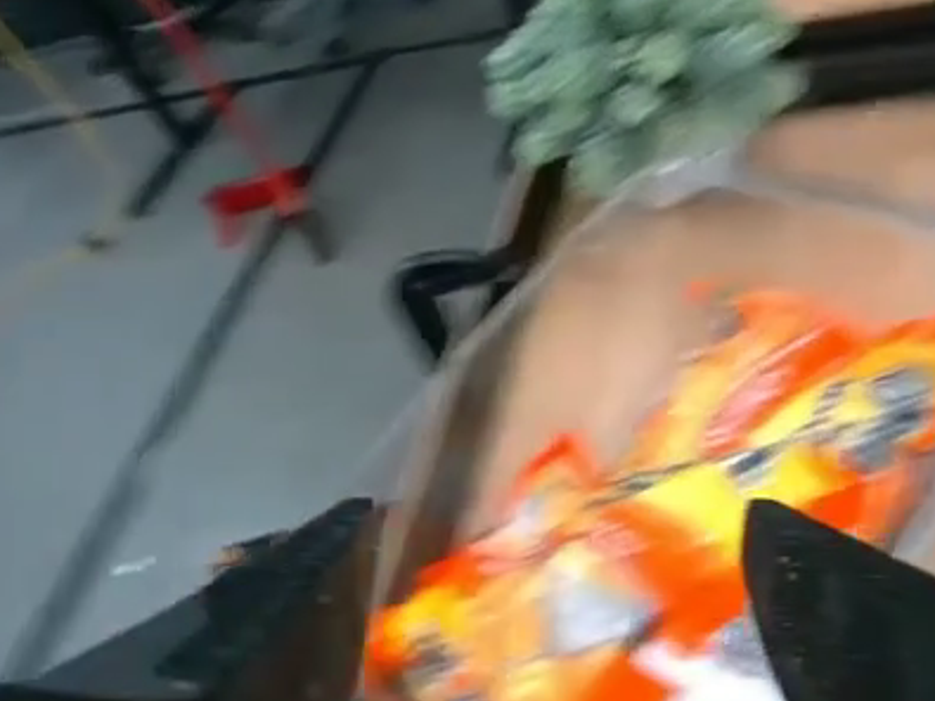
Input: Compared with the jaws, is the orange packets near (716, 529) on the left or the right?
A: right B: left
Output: A: right
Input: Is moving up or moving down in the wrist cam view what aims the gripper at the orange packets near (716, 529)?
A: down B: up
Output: A: down
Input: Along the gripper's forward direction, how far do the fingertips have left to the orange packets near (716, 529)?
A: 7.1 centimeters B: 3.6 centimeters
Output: A: 7.1 centimeters
